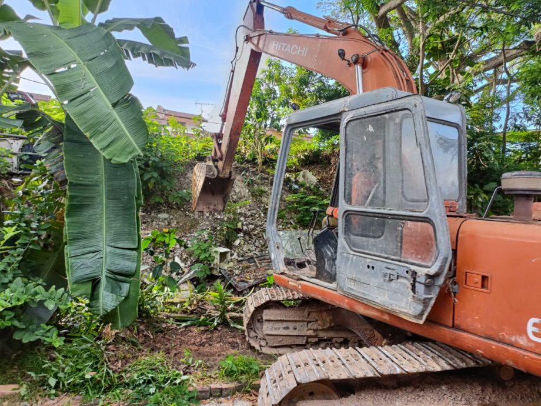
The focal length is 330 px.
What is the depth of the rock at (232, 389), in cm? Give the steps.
Endpoints: (222, 390), (241, 388)
True size ~ 16.9 cm
Size in pixels = sqrt((241 - 222)**2 + (390 - 388)**2) = 19 px
Distance from the camera = focal length * true size / size in pixels = 330 * 16.9 / 19 = 293.5 cm
